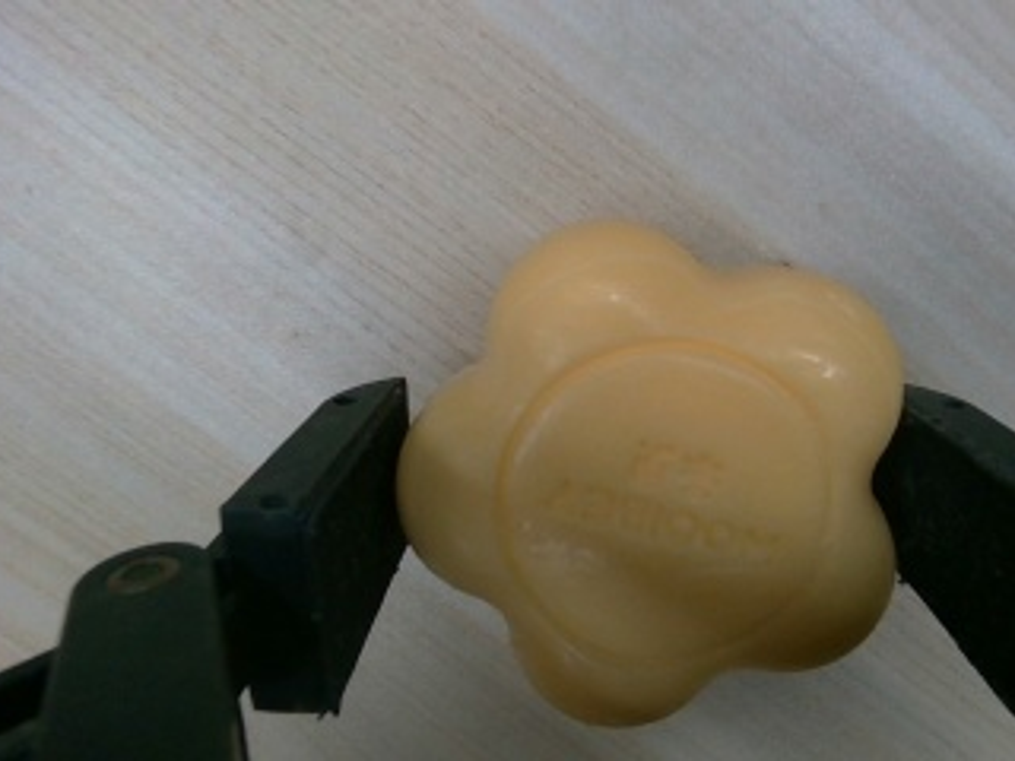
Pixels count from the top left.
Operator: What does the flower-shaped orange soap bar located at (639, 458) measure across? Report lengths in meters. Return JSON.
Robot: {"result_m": 0.051}
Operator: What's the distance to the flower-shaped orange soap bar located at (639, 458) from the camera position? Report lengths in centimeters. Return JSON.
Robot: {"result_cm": 6.8}
